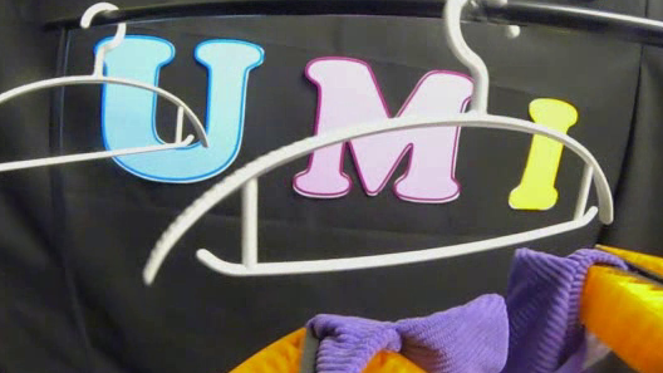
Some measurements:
* **which farther the surface at (541, 33) or the surface at (432, 14):** the surface at (541, 33)
* **the surface at (340, 212) depth value:** 0.814 m
* **the surface at (194, 86) depth value:** 0.701 m
* **distance camera to the surface at (397, 107):** 0.786 m
